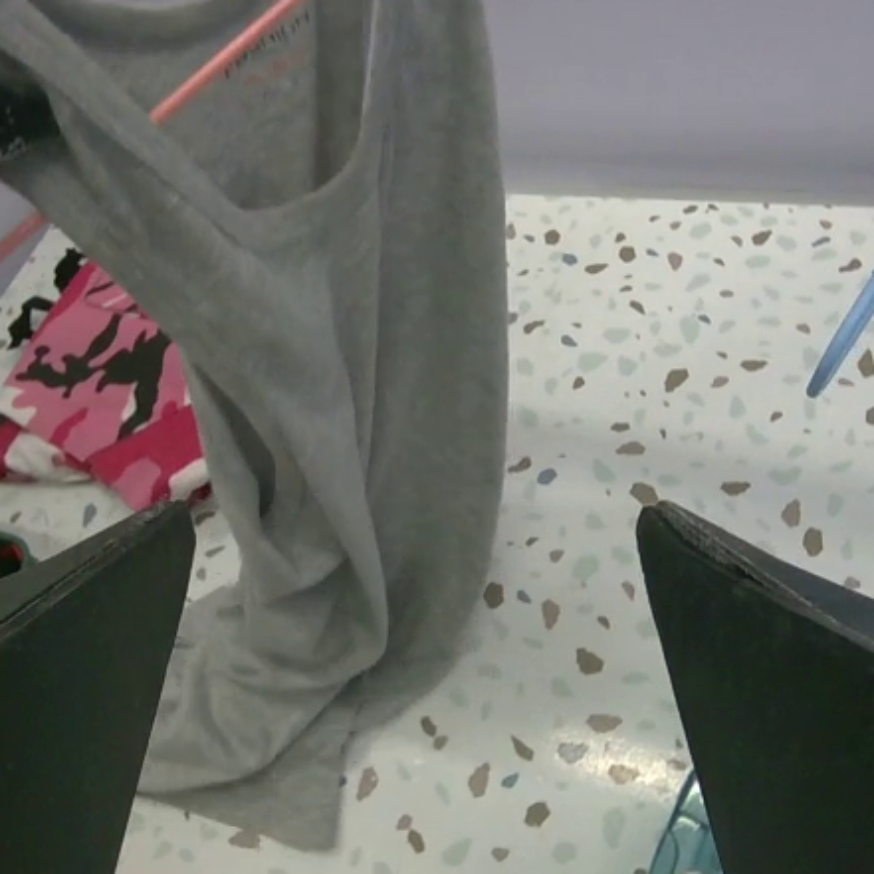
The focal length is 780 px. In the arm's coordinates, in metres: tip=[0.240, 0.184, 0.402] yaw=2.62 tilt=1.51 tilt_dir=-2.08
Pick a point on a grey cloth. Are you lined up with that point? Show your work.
Grey cloth: at (308, 224)
Going straight down, the gripper lands at: (575, 836)
Offset right in the image ≈ -0.049 m
Offset up in the image ≈ 0.149 m
Image right, in the arm's axes = (cos(yaw), sin(yaw)) = (cos(2.62), sin(2.62)) = (-0.867, 0.498)
Image up, in the arm's axes = (-sin(yaw), cos(yaw)) = (-0.498, -0.867)
Move = offset right × image right + offset up × image up = -0.049 × (-0.867, 0.498) + 0.149 × (-0.498, -0.867) = (-0.032, -0.154) m
Goal = tip + move = (0.240, 0.184) + (-0.032, -0.154) = (0.208, 0.030) m
Distance to move = √((-0.032)² + (-0.154)²) = 0.157 m
Lined up (within 0.02 m)? 0.157 ≥ 0.02, so no
